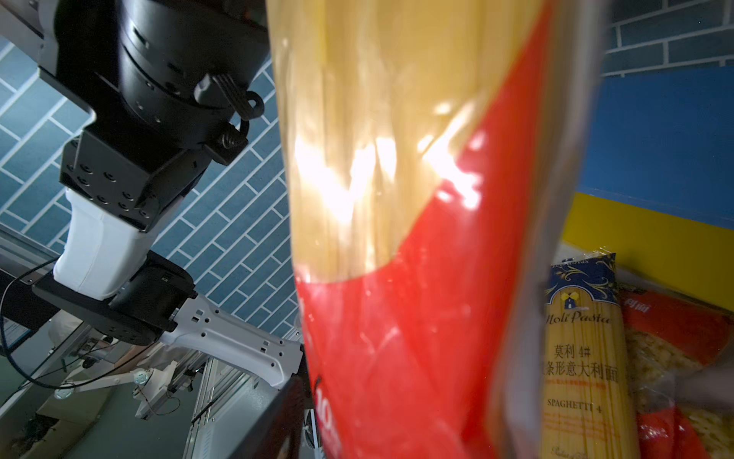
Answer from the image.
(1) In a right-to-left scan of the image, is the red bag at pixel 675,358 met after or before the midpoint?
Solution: before
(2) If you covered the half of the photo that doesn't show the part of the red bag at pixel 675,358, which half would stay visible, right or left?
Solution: right
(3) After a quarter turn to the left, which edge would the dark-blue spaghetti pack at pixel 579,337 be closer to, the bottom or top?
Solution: top
